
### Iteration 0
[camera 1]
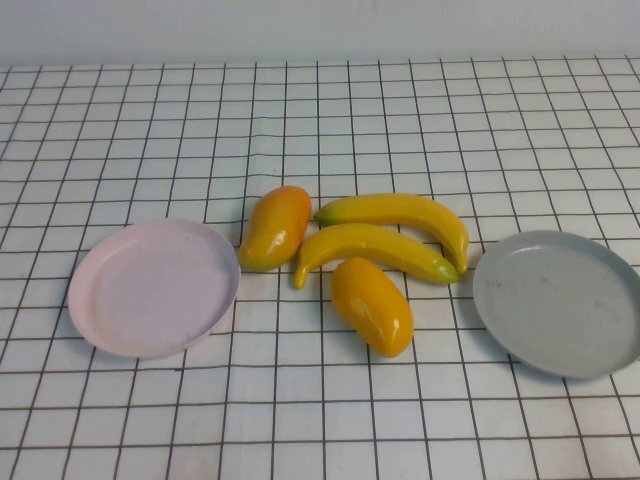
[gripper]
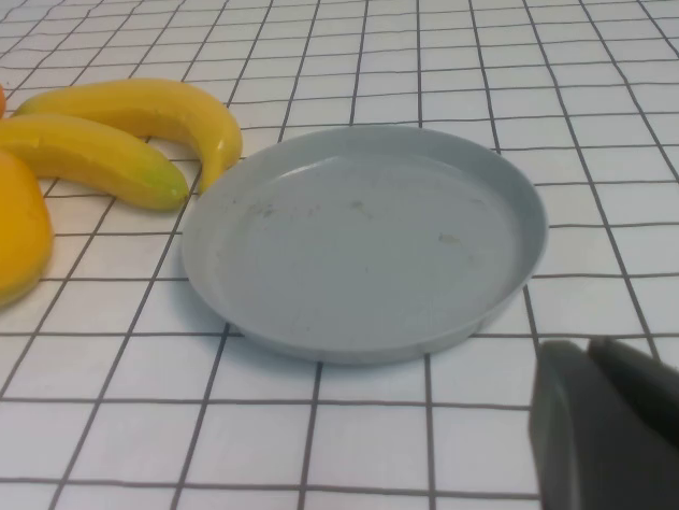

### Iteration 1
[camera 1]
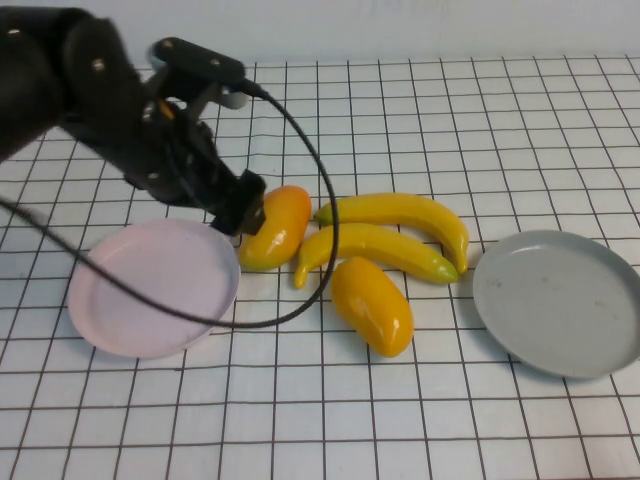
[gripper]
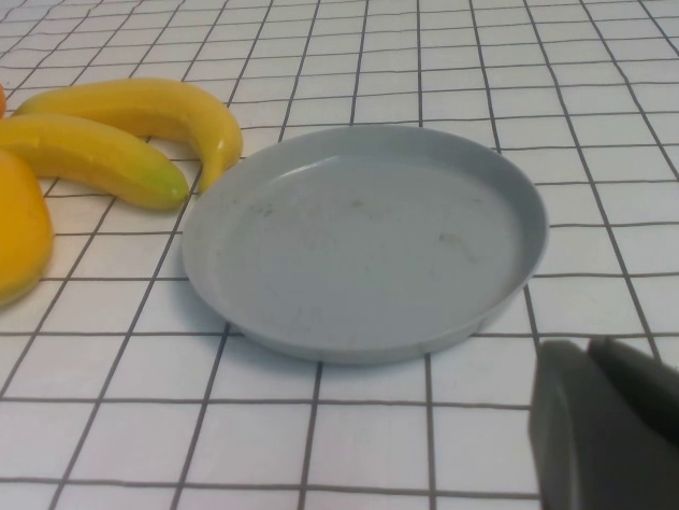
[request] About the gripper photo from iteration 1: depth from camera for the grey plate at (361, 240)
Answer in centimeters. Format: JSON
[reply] {"value_cm": 35.6}
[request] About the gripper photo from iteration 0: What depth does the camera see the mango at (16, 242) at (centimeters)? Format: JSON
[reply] {"value_cm": 32.6}
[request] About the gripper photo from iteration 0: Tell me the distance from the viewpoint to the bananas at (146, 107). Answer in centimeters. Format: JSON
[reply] {"value_cm": 43.5}
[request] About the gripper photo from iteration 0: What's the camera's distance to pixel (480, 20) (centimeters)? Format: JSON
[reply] {"value_cm": 57.3}
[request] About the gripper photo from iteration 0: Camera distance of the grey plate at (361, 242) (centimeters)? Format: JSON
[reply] {"value_cm": 35.6}
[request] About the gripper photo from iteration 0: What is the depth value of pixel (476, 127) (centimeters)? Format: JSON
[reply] {"value_cm": 44.0}
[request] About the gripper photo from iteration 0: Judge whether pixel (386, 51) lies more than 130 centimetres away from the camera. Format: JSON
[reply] {"value": false}
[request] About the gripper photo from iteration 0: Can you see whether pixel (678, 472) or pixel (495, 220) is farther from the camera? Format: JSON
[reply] {"value": "pixel (495, 220)"}
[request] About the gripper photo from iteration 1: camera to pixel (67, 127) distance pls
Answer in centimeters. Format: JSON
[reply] {"value_cm": 40.1}
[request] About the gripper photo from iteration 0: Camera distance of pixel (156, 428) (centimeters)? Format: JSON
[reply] {"value_cm": 27.6}
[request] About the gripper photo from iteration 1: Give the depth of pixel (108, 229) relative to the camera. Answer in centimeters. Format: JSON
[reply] {"value_cm": 38.6}
